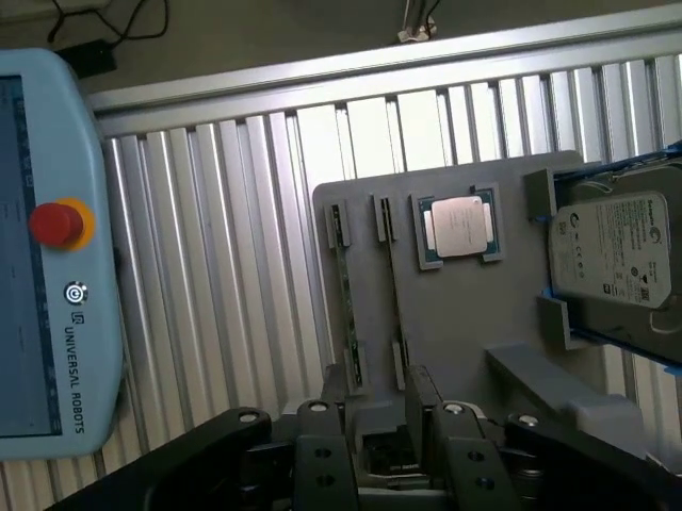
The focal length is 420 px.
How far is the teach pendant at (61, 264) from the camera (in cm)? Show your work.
True span ~ 28.7 cm
Opposite edges: (61, 60), (61, 457)
Span in the image = 457 - 60 = 397 px
Distance from the camera = focal length * true span / span in the image = 420 * 28.7 / 397 = 30.4 cm
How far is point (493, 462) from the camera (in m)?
0.080
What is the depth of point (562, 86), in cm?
32.2
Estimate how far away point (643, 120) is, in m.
0.324
